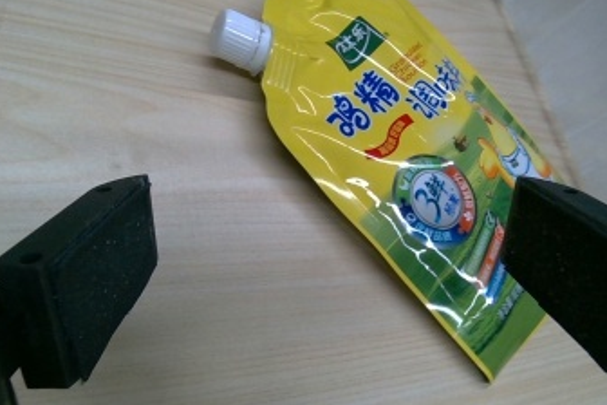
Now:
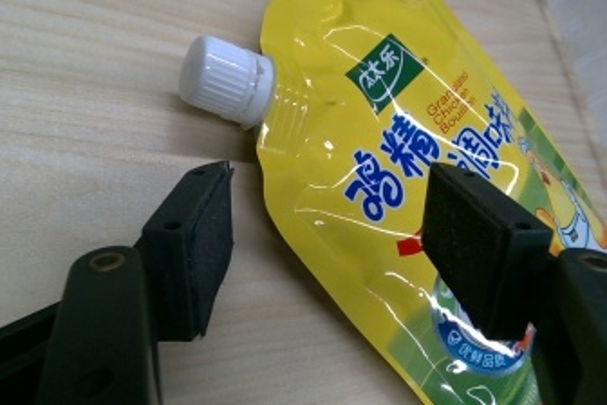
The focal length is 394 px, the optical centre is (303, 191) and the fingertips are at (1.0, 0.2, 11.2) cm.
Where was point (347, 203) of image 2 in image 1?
[327, 125]
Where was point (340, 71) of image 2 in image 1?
[322, 40]
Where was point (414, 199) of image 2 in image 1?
[378, 126]
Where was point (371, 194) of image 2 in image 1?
[345, 121]
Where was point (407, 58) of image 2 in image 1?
[372, 33]
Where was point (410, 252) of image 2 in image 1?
[374, 158]
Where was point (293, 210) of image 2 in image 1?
[289, 127]
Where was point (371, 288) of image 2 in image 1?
[346, 178]
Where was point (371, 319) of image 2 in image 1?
[347, 199]
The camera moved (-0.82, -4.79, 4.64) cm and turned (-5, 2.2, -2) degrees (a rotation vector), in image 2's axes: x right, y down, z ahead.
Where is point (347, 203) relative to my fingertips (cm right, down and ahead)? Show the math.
Same point in image 1: (327, 125)
Lens distortion: small
Without the rotation = (327, 125) rotated by (5, -2.2, 2) degrees = (315, 90)
Disparity in y = 90 - 203 = -113 px
Pixels from centre = 90 - 191 = -101 px
Depth = (focal length × move down - pixels from centre × move ahead) / disparity = (394 × (-4.79) - (-101) × 4.64) / (-113) = (-1887.26 - (-468.64)) / (-113) = -1418.62 / (-113) = 12.6 cm
Right of the camera = (x - centre x) × depth / focal length = (347 - 303) × 12.6 / 394 = 1.4 cm
Down from the camera = (y - centre y) × depth / focal length = (203 - 191) × 12.6 / 394 = 0.4 cm
From the fingertips = (right, down, depth) - fingertips = (1.4, 0.4, 12.6) - (1.0, 0.2, 11.2) = (0.4, 0.2, 1.4) cm
Between the fingers? maybe
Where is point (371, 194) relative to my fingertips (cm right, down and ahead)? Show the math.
Same point in image 1: (345, 121)
Lens distortion: small
Without the rotation = (345, 121) rotated by (5, -2.2, 2) degrees = (333, 86)
Disparity in y = 86 - 194 = -108 px
Pixels from centre = 86 - 191 = -105 px
Depth = (focal length × move down - pixels from centre × move ahead) / disparity = (394 × (-4.79) - (-105) × 4.64) / (-108) = (-1887.26 - (-487.2)) / (-108) = -1400.06 / (-108) = 13.0 cm
Right of the camera = (x - centre x) × depth / focal length = (371 - 303) × 13.0 / 394 = 2.2 cm
Down from the camera = (y - centre y) × depth / focal length = (194 - 191) × 13.0 / 394 = 0.1 cm
From the fingertips = (right, down, depth) - fingertips = (2.2, 0.1, 13.0) - (1.0, 0.2, 11.2) = (1.2, -0.1, 1.8) cm
Between the fingers? no
